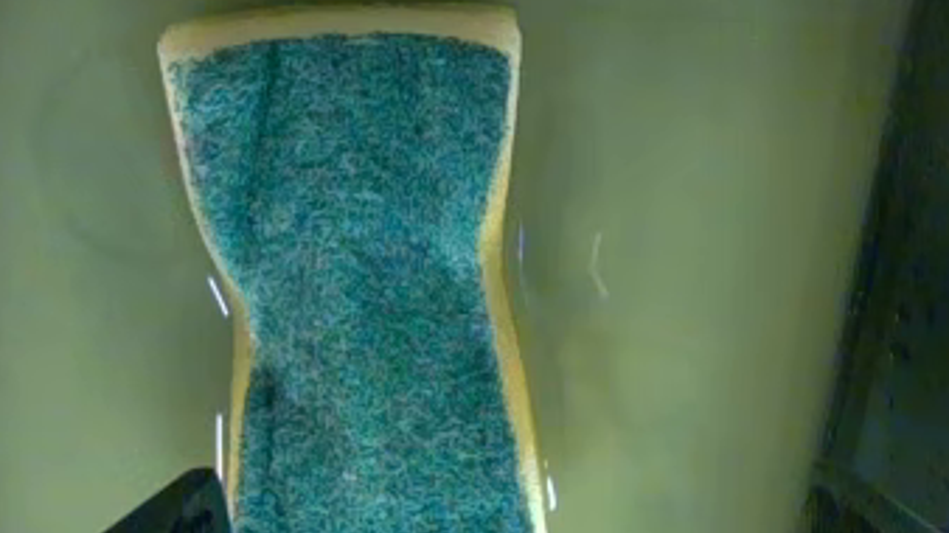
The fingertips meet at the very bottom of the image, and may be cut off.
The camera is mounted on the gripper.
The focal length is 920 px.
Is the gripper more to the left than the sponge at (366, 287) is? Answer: nope
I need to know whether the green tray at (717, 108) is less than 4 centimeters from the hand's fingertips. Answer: nope
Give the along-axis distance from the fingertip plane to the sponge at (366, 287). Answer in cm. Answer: 4.7
